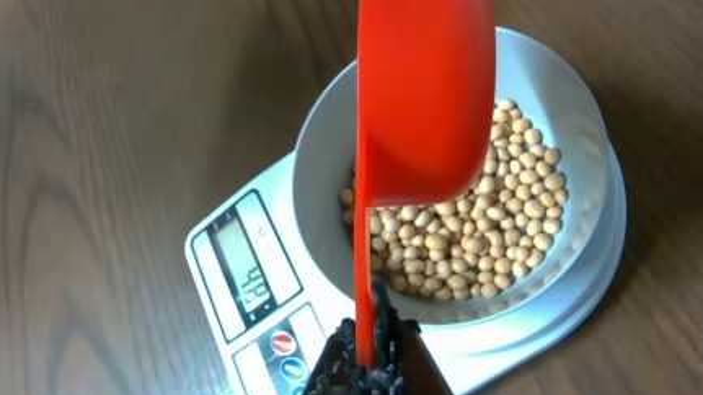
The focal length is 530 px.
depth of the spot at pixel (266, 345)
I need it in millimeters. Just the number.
274
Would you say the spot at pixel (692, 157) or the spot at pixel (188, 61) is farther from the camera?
spot at pixel (188, 61)
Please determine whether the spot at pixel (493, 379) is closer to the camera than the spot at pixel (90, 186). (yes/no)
yes
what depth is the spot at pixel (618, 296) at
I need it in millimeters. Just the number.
236
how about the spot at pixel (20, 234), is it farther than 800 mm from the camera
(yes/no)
no
